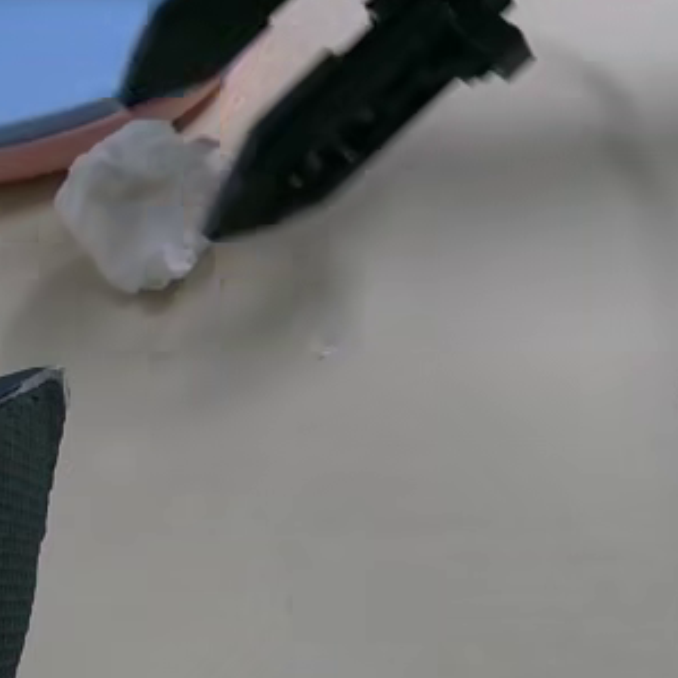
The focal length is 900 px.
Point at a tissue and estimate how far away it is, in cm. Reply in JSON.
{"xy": [134, 200], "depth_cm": 27.2}
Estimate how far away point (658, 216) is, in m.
0.272
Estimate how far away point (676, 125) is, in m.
0.307
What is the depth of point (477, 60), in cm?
22.1
